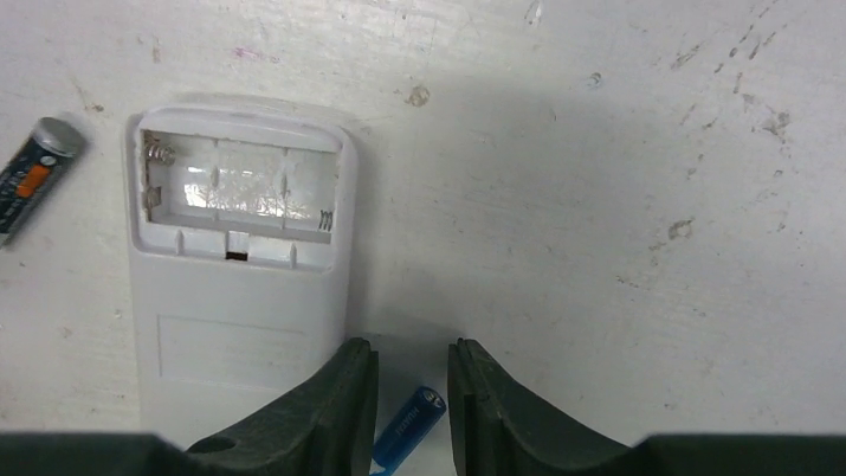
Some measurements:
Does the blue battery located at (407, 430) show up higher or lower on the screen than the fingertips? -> lower
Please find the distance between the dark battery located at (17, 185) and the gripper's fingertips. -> 4.4 in
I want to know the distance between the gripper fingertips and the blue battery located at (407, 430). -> 1.0 in
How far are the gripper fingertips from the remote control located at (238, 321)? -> 1.9 in
